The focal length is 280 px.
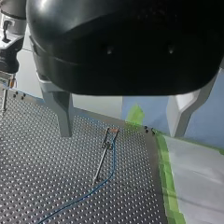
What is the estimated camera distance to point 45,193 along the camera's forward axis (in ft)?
2.219

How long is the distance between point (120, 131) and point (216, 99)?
24.17 inches

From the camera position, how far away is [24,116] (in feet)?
3.134

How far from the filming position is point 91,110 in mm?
1588

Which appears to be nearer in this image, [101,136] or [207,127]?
[101,136]

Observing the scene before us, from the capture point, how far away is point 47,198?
664 millimetres

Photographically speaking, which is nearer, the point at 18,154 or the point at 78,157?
the point at 18,154

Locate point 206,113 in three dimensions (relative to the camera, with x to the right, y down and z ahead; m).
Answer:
(0.449, 0.007, 1.370)

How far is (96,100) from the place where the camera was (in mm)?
1560

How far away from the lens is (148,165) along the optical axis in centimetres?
91.8

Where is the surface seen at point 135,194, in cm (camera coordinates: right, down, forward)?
(6.5, 22.6, 77.2)

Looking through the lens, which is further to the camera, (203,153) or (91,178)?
(203,153)

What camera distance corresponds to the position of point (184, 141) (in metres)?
1.157

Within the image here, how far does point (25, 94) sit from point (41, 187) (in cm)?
50.7

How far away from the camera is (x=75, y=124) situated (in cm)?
100.6

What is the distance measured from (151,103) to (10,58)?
77.1 centimetres

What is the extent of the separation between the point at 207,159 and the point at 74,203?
61.9 cm
